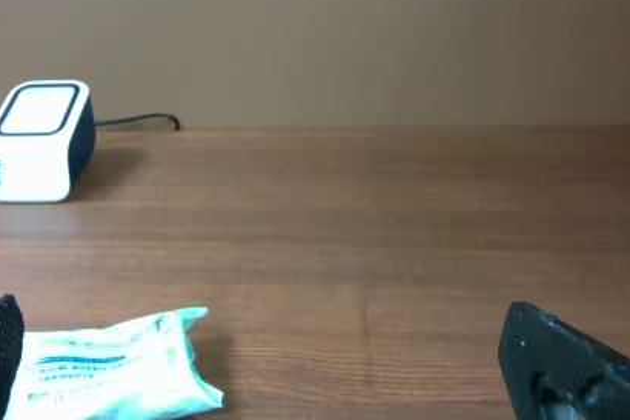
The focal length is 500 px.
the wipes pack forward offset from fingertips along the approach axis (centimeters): 13.0
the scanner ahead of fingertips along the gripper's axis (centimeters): 35.6
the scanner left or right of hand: left
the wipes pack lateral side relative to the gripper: left
